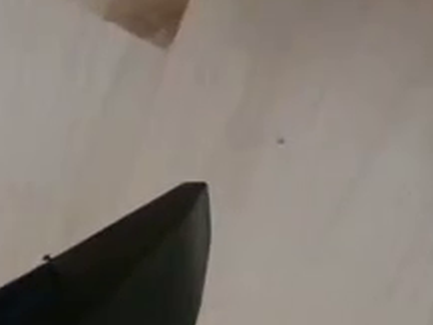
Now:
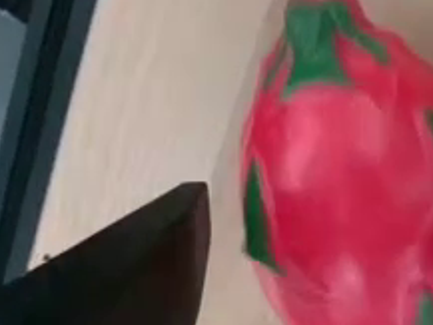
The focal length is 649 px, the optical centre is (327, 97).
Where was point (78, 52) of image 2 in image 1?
out of view
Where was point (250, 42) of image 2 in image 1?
out of view
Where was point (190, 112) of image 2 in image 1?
out of view
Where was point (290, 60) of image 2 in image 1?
out of view
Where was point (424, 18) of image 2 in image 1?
out of view
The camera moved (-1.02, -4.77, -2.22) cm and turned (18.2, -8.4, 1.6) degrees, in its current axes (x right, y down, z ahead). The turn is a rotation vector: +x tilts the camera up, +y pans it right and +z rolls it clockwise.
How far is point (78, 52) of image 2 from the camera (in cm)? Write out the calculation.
Match in image 1: out of view, so can't triangulate
Depth by eye ≈ 16.9 cm
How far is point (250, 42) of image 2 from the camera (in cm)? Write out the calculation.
Match in image 1: out of view, so can't triangulate
Depth by eye ≈ 15.0 cm
